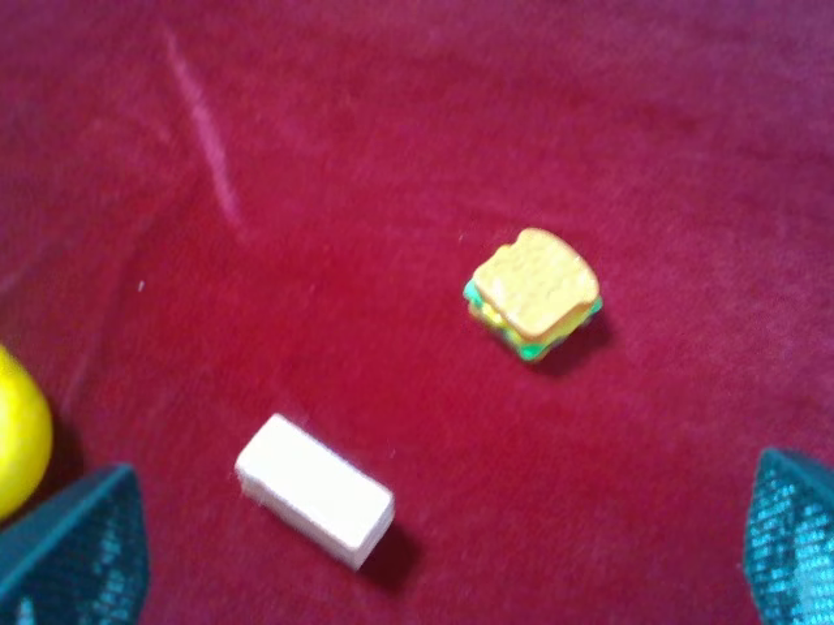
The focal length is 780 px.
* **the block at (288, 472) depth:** 13.1 inches
